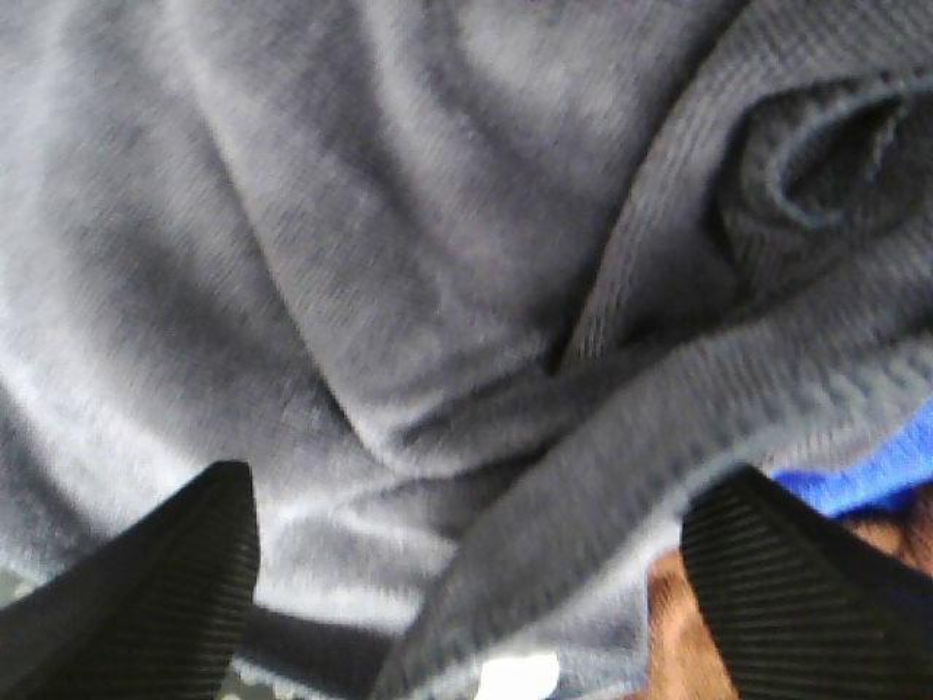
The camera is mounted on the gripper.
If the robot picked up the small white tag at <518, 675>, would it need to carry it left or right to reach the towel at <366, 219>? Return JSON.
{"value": "left"}

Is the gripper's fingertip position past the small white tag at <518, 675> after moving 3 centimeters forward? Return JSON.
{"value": true}

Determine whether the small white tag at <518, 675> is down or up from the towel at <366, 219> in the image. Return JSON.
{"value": "down"}

